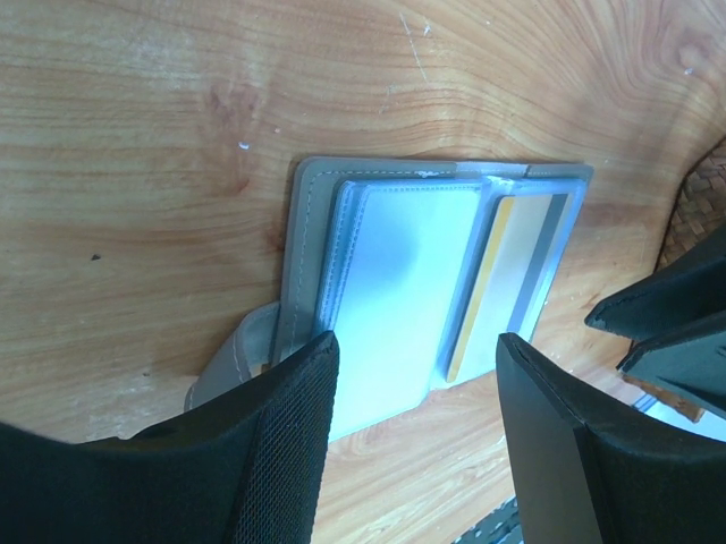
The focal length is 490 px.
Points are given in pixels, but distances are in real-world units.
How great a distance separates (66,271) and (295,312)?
57 mm

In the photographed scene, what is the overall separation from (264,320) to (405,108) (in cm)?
7.2

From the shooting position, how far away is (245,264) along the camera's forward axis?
130 millimetres

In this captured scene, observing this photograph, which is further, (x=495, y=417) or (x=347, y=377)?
(x=495, y=417)

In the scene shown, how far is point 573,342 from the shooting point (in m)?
0.335

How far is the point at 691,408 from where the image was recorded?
0.428 meters

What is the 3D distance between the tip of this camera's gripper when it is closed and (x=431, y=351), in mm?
55

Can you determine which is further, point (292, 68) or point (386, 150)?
point (386, 150)

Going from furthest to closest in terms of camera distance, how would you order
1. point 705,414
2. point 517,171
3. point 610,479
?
point 705,414 → point 517,171 → point 610,479

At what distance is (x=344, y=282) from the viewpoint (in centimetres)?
14.9

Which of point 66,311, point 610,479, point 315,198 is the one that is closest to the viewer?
point 610,479

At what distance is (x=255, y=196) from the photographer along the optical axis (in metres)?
0.123

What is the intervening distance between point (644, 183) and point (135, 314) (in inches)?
11.42

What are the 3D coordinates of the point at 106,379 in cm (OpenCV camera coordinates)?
(-6.0, 2.5, 12.0)

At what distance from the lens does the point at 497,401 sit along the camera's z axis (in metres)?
0.290

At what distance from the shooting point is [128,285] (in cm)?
11.3

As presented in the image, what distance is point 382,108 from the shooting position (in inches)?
5.29

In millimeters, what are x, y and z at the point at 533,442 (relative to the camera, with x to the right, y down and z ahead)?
(35, 35, 95)

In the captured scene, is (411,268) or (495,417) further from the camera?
(495,417)

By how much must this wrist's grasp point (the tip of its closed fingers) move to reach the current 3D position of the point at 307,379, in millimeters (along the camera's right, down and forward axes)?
(-28, 4, -35)

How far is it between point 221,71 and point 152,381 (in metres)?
0.077

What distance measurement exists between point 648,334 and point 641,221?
0.141 m

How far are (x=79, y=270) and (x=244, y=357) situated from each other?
0.045 meters

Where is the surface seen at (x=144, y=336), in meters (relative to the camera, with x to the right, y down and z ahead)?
(-0.051, 0.015, 0.121)

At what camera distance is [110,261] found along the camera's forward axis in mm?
108

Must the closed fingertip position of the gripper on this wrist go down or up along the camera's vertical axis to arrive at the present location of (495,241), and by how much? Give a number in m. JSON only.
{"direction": "up", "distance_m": 0.032}

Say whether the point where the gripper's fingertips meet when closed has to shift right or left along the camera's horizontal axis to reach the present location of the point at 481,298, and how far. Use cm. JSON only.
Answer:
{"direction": "right", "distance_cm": 3.5}
